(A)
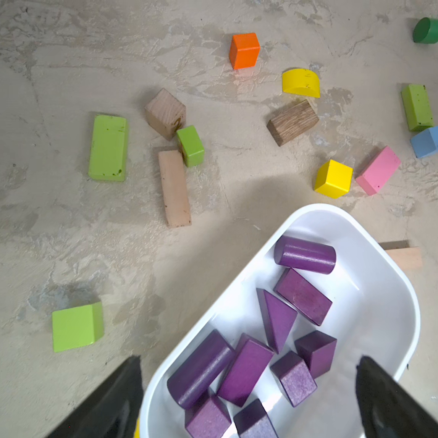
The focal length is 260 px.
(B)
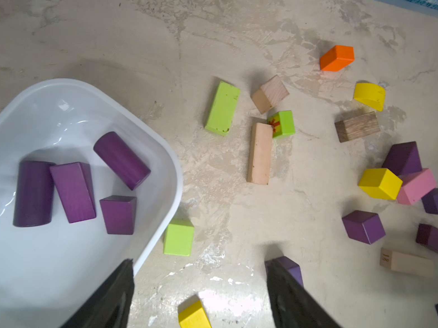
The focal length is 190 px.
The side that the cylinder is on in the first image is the right.
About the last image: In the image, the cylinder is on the left.
